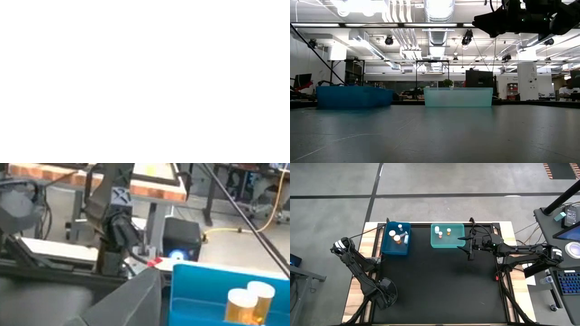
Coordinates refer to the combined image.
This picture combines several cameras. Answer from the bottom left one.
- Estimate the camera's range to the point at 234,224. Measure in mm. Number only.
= 4556
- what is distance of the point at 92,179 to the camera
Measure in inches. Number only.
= 64.1
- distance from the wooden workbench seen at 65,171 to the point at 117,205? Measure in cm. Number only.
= 113.4
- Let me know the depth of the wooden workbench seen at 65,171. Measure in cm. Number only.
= 169.3
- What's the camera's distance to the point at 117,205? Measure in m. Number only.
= 0.631
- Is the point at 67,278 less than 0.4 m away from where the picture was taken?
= No
